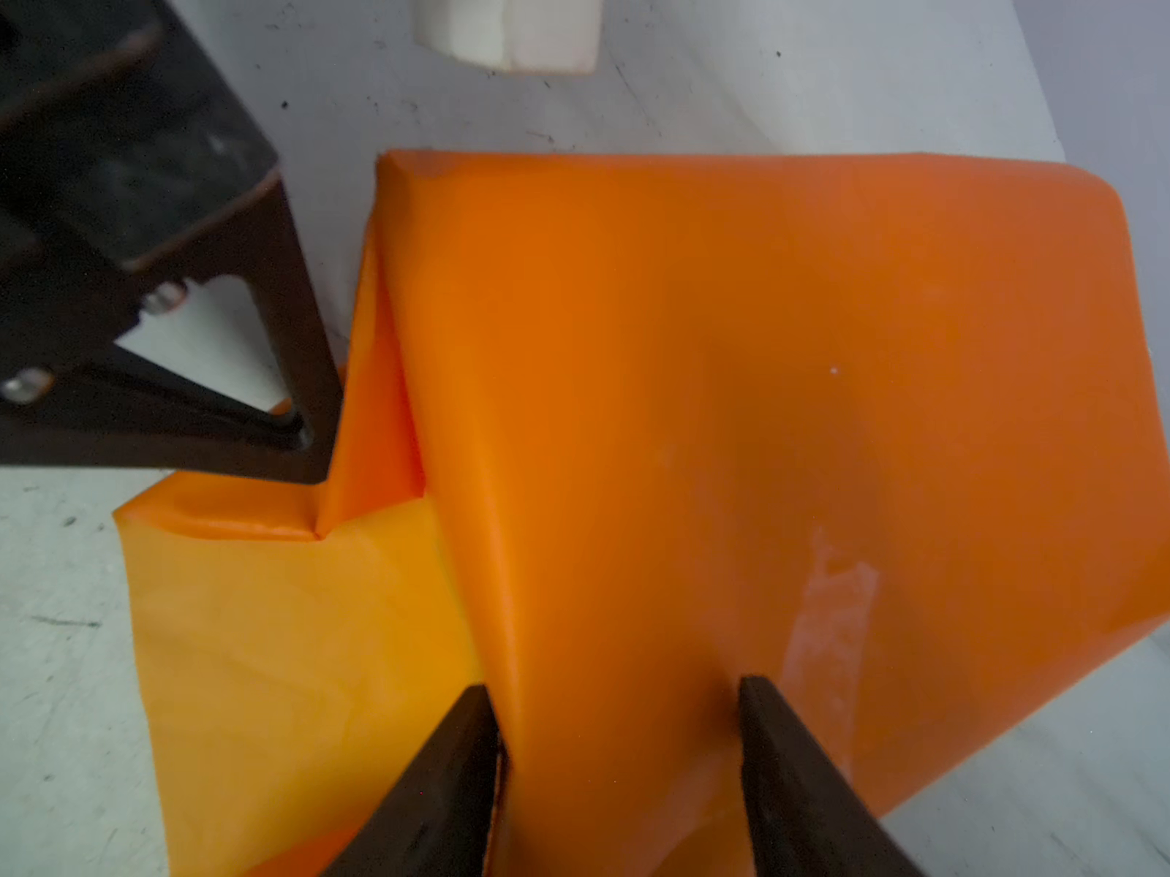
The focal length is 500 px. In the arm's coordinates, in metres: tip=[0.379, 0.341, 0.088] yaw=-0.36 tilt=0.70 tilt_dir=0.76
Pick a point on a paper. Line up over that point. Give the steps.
Paper: at (752, 364)
Where the gripper would land: (605, 707)
Offset right in the picture ~ 0.027 m
Offset up in the picture ~ 0.062 m
Picture right, in the arm's axes = (cos(yaw), sin(yaw)) = (cos(-0.36), sin(-0.36)) = (0.936, -0.352)
Picture up, in the arm's axes = (-sin(yaw), cos(yaw)) = (0.352, 0.936)
Move = offset right * picture right + offset up * picture up = 0.027 * (0.936, -0.352) + 0.062 * (0.352, 0.936) = (0.047, 0.049) m
New position = tip + move = (0.379, 0.341) + (0.047, 0.049) = (0.426, 0.390) m
Length of the move = sqrt(0.047**2 + 0.049**2) = 0.068 m
Lined up before the move (within 0.02 m)? 0.068 >= 0.02, so no
